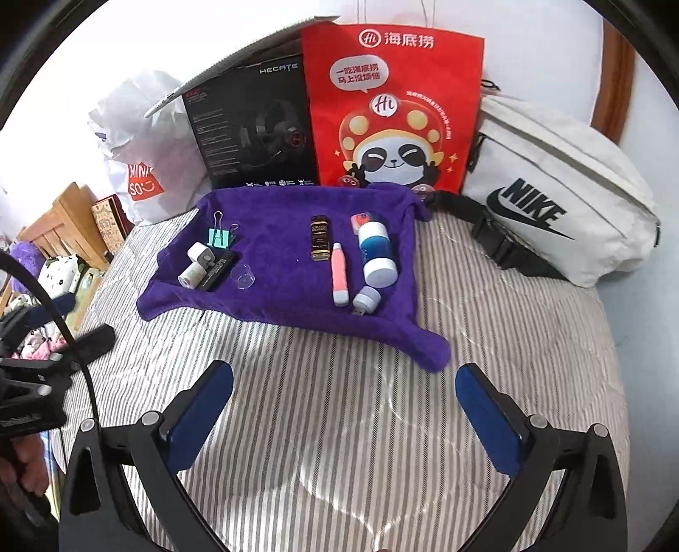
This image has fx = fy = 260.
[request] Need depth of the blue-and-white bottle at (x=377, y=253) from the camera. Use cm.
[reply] Maybe 28.3 cm.
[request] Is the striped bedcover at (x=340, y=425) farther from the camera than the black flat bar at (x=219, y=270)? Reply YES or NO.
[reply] NO
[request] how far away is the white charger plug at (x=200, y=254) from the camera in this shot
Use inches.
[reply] Its depth is about 12.4 in.
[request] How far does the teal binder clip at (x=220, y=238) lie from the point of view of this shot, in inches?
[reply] That's 13.7 in.
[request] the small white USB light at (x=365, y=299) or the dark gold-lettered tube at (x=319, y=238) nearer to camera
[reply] The small white USB light sits closer.
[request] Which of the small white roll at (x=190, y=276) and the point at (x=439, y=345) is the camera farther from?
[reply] The small white roll at (x=190, y=276) is deeper.
